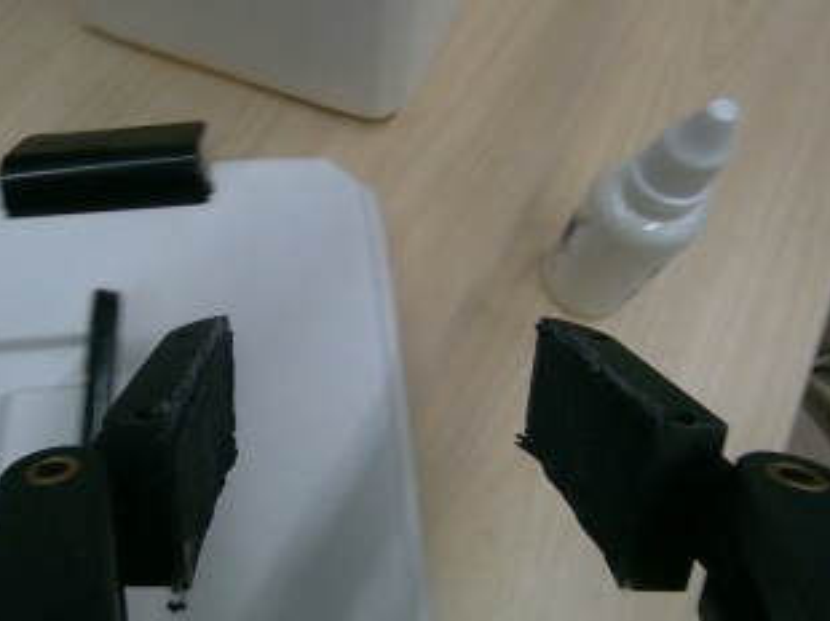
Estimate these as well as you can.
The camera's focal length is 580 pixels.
(1) Is the flat white lid seen at <33, 362> or the small white dropper bottle seen at <649, 212> the nearer one?
Solution: The small white dropper bottle
(2) In this picture, how far from the camera is the black clip seen at <103, 167>?
Solution: 0.186 m
(3) What's the end-to-end length of the black clip seen at <103, 167>?
Solution: 0.066 m
(4) From the small white dropper bottle seen at <649, 212>, how far is the black clip seen at <103, 167>?
Solution: 0.161 m
